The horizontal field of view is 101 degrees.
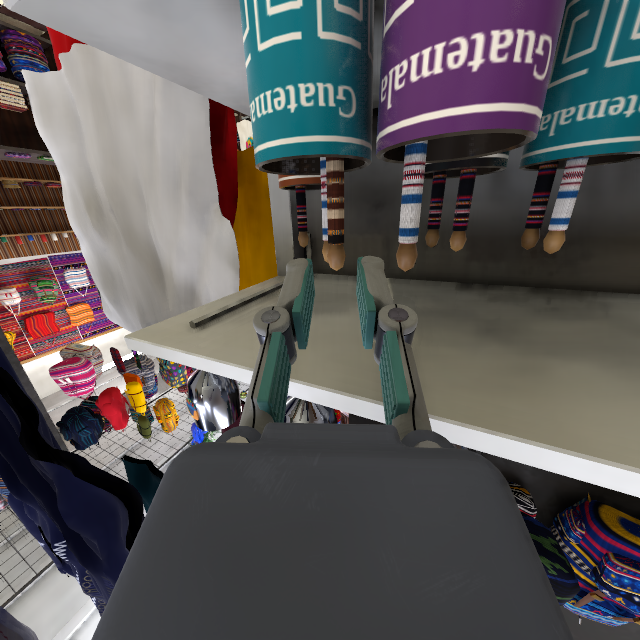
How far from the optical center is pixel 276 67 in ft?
0.420

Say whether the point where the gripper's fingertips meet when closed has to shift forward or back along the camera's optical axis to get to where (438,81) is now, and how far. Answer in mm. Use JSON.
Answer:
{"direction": "back", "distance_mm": 30}

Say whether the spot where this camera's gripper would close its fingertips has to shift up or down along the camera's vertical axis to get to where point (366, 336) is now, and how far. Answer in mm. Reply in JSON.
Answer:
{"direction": "down", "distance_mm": 21}

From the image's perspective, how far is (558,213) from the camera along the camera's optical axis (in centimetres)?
20.3

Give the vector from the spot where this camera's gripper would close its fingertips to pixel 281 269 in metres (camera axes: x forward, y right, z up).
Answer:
(0.354, -0.080, 0.080)

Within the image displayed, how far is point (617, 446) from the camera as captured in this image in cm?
12.4

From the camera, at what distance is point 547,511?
79.8cm

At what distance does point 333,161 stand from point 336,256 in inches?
2.22

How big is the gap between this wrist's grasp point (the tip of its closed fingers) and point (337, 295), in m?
0.232

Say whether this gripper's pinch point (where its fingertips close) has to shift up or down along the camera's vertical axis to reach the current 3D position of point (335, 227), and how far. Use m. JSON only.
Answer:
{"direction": "up", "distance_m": 0.047}

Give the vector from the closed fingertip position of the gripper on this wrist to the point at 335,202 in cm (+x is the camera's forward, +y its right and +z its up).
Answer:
(3.1, 0.2, 6.1)

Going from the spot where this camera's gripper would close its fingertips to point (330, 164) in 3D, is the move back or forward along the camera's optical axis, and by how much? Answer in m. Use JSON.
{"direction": "forward", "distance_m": 0.023}

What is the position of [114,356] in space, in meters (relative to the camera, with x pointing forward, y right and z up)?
(2.342, -1.844, -0.328)

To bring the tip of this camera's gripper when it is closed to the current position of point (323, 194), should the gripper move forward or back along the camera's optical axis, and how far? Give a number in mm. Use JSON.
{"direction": "forward", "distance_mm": 55}

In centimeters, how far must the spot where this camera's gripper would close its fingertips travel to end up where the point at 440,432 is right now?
10.0

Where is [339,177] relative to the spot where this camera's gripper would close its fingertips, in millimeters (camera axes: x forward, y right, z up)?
(25, 4, 74)

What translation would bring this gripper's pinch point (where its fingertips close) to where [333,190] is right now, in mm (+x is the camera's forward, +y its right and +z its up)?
(28, 1, 67)

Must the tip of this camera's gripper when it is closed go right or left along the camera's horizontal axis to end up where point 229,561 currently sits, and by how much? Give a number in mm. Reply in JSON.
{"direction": "left", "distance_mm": 22}
